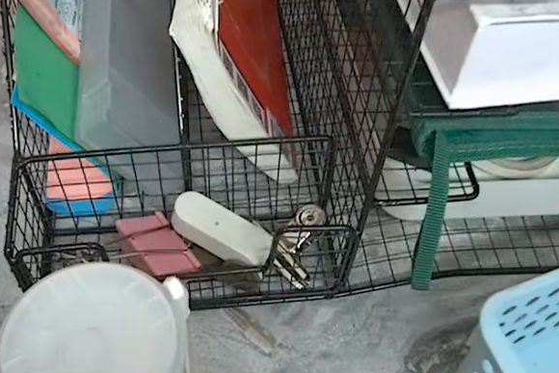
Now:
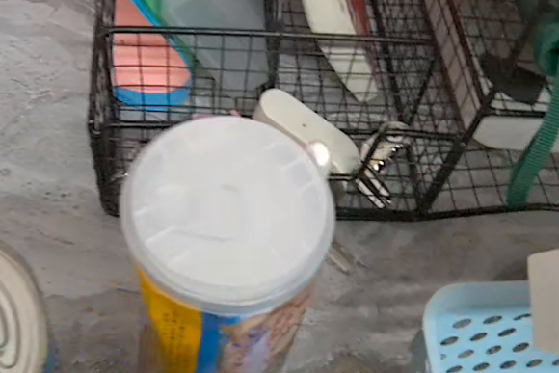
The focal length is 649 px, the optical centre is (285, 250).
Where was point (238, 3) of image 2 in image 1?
[150, 118]
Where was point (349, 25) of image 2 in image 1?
[256, 124]
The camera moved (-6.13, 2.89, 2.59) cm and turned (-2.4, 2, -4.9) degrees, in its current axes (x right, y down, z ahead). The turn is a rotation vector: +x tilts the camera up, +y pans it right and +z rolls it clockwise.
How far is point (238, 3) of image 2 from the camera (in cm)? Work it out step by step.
In image 1: (150, 118)
Lens distortion: small, but non-square pixels can throw off triangulation
Depth ≈ 35.9 cm
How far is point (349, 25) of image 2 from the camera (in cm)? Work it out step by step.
In image 1: (256, 124)
Lens distortion: small, but non-square pixels can throw off triangulation
Depth ≈ 36.7 cm
